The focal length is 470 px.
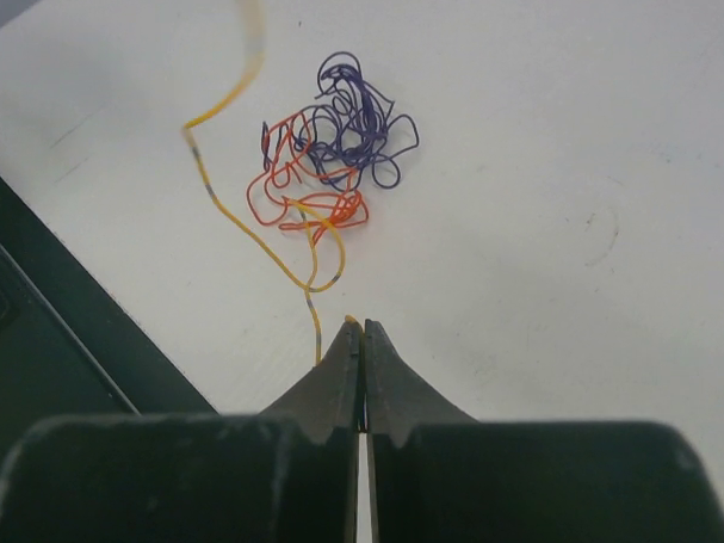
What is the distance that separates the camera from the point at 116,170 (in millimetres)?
374

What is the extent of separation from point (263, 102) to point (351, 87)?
77 mm

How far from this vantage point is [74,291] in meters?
0.33

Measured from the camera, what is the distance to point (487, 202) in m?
0.30

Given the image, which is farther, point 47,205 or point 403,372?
point 47,205

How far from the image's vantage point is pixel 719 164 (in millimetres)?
287

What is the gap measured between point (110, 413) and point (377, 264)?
0.19 meters

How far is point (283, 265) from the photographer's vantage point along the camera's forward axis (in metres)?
0.31

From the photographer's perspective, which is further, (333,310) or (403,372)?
(333,310)

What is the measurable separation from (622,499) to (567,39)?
1.329 feet

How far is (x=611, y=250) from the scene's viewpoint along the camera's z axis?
0.27 metres

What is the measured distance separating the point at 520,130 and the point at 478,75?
63 millimetres

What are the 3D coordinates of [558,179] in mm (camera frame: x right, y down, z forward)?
(128, -60, 302)

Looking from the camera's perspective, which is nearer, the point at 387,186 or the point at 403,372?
the point at 403,372

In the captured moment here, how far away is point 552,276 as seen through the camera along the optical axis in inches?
10.76

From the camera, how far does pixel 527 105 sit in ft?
1.09

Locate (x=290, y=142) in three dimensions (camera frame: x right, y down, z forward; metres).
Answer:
(-0.054, -0.097, 0.350)

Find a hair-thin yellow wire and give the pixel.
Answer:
(227,215)
